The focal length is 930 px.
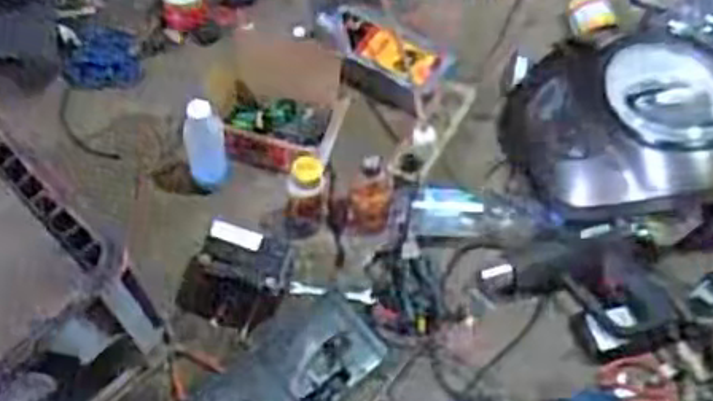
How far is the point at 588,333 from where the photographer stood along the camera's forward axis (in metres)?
1.259

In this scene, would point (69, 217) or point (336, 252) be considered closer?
point (69, 217)

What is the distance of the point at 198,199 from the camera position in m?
1.359

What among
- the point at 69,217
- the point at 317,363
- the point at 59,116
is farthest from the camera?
the point at 59,116

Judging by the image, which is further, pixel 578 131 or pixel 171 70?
pixel 171 70

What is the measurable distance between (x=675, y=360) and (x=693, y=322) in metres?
0.054

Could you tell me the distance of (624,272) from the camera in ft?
4.153

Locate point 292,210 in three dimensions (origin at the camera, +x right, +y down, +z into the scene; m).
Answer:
(-0.095, 0.014, 1.363)

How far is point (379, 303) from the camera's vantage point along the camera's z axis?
4.258ft

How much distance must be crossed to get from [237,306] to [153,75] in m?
0.442

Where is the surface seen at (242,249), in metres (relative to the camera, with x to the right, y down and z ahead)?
(-0.150, 0.063, 1.223)

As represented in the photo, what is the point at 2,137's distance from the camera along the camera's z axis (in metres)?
1.119

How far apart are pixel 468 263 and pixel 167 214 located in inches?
17.23

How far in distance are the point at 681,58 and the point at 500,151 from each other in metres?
0.293

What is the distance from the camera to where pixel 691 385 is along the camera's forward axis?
4.081 feet

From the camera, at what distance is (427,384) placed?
125.3 cm

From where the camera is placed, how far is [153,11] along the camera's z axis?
1.497m

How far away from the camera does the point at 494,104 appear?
4.716 ft

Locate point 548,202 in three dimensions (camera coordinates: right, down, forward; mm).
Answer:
(261, 2, 1300)

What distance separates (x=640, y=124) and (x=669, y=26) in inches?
11.00

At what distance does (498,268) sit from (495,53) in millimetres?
368

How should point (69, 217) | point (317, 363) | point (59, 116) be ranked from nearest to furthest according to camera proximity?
point (69, 217) < point (317, 363) < point (59, 116)
